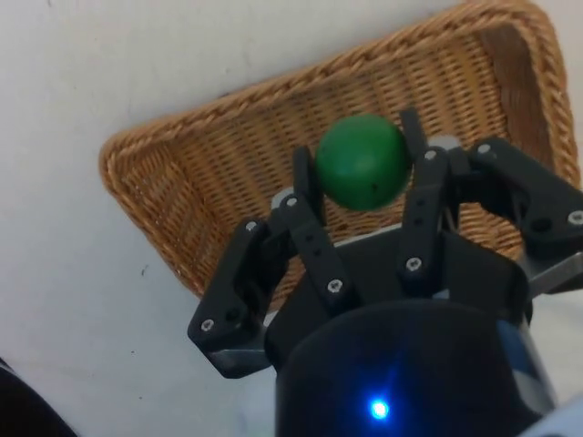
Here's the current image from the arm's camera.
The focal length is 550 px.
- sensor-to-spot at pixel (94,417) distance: 696mm
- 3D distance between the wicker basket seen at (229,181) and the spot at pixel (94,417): 426mm
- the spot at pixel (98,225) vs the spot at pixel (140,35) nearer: the spot at pixel (140,35)
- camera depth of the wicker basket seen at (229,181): 436mm
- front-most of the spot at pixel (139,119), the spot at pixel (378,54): the spot at pixel (378,54)
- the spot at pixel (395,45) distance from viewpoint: 310mm
